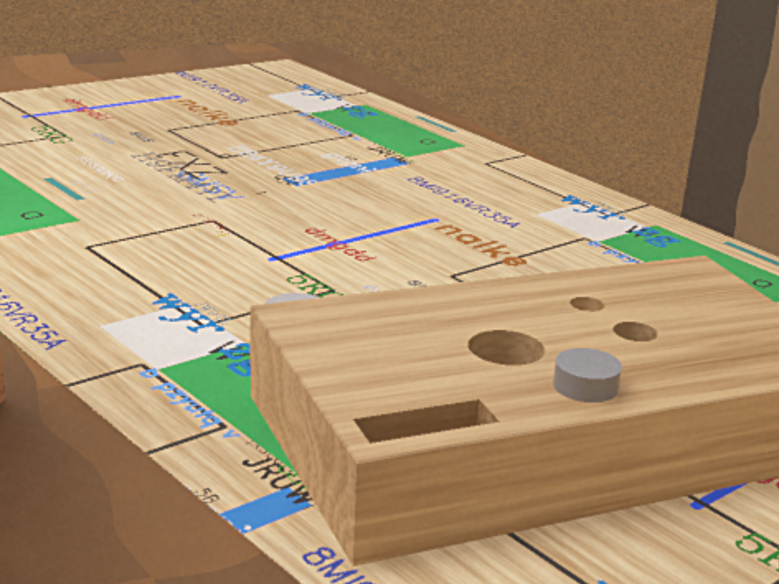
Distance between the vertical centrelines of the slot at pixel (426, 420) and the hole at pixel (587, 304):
9.1 centimetres
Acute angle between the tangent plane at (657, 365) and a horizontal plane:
0 degrees
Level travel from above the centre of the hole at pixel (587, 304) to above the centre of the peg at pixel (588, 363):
5.4 centimetres
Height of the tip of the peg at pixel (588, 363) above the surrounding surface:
0.7 centimetres
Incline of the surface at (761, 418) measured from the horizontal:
90 degrees
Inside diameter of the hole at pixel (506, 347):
2.2 centimetres
